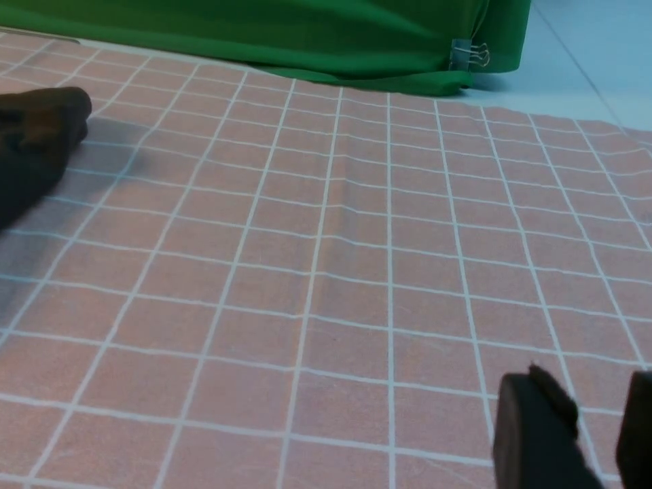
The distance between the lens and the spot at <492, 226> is 0.444 metres.
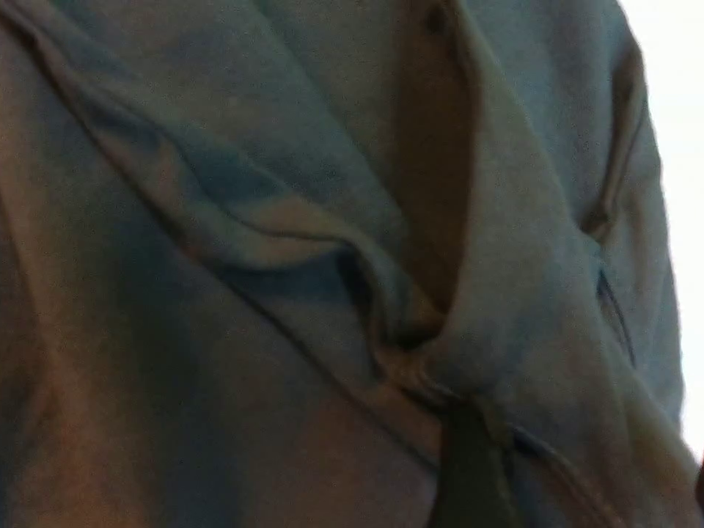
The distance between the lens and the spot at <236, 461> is 0.138 metres.
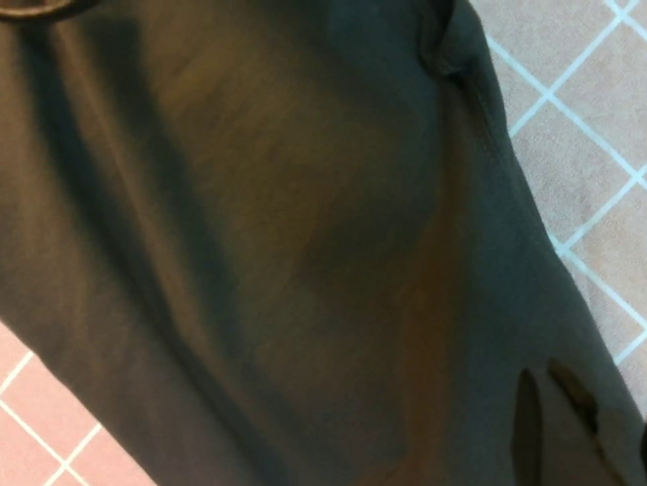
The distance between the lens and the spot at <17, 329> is 0.298 metres.
